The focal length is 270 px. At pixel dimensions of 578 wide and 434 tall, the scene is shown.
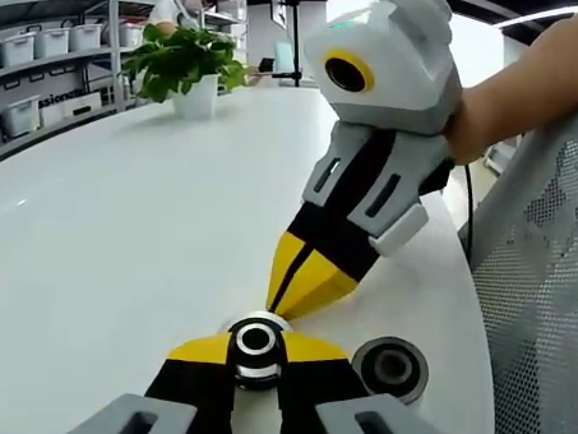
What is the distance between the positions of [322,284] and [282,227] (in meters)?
0.122

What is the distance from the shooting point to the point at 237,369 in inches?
4.38

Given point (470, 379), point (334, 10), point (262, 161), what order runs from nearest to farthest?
1. point (470, 379)
2. point (262, 161)
3. point (334, 10)

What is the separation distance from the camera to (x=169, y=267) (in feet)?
0.631

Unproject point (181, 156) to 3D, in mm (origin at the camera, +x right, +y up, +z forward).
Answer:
(-180, 103, 422)

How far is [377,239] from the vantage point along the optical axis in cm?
12.2

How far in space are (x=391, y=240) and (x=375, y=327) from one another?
6.7 centimetres

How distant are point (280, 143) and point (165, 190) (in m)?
0.244

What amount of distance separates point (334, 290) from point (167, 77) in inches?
28.86

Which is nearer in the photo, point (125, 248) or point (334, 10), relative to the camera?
point (125, 248)

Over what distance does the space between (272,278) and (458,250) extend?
186 millimetres

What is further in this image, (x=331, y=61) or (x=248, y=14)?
(x=248, y=14)

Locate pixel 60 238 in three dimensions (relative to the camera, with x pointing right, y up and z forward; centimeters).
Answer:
(-24.0, -2.4, 20.9)

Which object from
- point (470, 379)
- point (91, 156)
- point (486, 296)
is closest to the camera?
point (470, 379)

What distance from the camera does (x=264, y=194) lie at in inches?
11.96

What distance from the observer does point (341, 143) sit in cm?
16.4

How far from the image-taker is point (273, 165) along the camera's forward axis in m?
0.386

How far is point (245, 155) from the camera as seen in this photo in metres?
0.423

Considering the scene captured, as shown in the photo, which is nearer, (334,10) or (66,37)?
(66,37)

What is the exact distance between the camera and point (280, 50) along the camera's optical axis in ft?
5.897

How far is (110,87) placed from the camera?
2.159 metres

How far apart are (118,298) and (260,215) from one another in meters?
0.154

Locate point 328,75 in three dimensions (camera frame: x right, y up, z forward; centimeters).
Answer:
(2.2, 7.2, 12.5)
